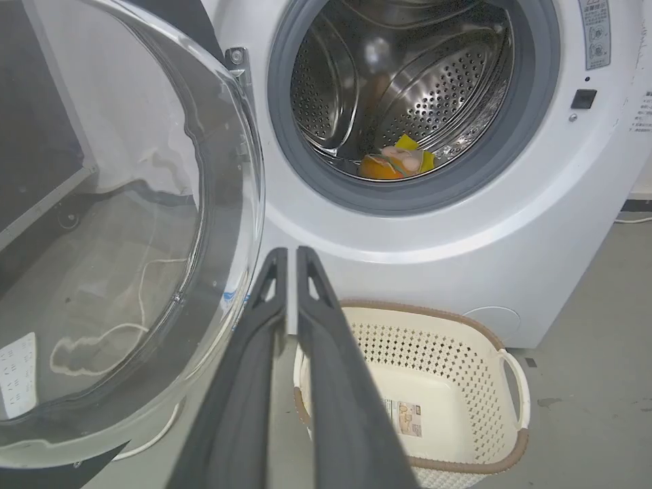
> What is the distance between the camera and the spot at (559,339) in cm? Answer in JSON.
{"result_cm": 71.9}
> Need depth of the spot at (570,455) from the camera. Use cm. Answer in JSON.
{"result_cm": 54.6}
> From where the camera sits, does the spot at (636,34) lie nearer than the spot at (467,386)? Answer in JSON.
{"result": true}
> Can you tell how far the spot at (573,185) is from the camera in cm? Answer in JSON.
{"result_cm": 45.2}
